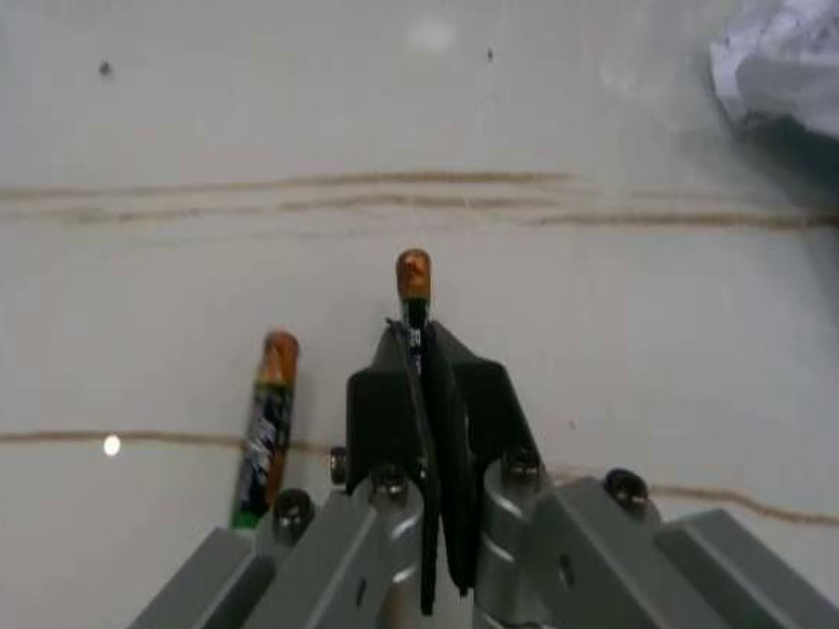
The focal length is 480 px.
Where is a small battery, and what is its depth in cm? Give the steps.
Pixel: (272, 406)
Edge pixels: (248, 427), (290, 435)
Size in pixels = √((290 − 248)² + (435 − 427)²) = 43 px
True size ≈ 1.0 cm
Distance = focal length × true size / size in pixels = 480 × 1.0 / 43 = 11.2 cm
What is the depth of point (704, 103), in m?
0.197
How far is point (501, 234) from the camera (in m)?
0.159
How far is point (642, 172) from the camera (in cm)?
17.5
